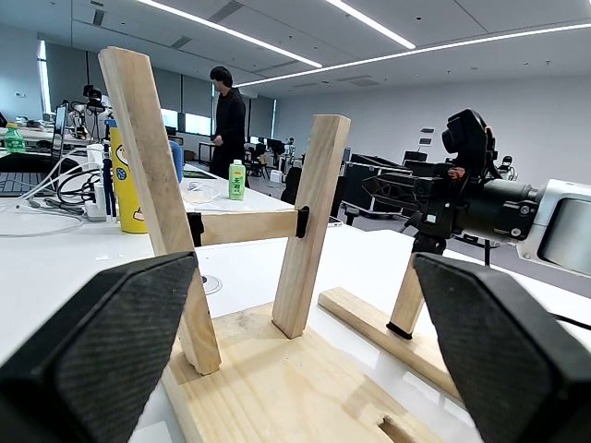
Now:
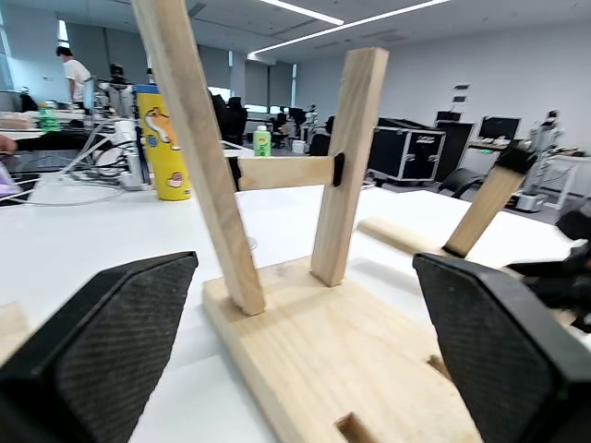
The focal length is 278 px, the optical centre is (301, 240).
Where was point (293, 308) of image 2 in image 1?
[250, 365]
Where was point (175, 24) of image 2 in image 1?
[138, 96]
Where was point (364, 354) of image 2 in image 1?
[318, 419]
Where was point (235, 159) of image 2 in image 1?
[199, 215]
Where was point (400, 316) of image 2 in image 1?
[358, 372]
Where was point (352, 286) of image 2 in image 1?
[313, 337]
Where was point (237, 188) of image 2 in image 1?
[198, 244]
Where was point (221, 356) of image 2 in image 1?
[167, 423]
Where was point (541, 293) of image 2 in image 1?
hidden
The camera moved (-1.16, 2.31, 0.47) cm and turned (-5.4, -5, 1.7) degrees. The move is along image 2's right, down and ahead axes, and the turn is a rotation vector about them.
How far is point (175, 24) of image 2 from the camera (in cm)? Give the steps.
Match in image 1: (138, 96)
Lens distortion: small
Corrected for the turn = (138, 96) rotated by (5.4, 5, -1.7) degrees = (157, 74)
Disparity in y = 74 - 24 = 50 px
Pixels from centre = 74 - 240 = -166 px
Depth = (focal length × move down - pixels from centre × move ahead) / disparity = (278 × 2.31 - (-166) × 0.47) / 50 = (642.18 - (-78.02)) / 50 = 720.2 / 50 = 14.4 cm
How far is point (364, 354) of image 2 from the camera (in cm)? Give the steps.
Match in image 1: (318, 419)
Lens distortion: small
Corrected for the turn = (318, 419) rotated by (5.4, 5, -1.7) degrees = (346, 385)
Disparity in y = 385 - 354 = 31 px
Pixels from centre = 385 - 240 = 145 px
Depth = (focal length × move down - pixels from centre × move ahead) / disparity = (278 × 2.31 - 145 × 0.47) / 31 = (642.18 - 68.15) / 31 = 574.03 / 31 = 18.5 cm
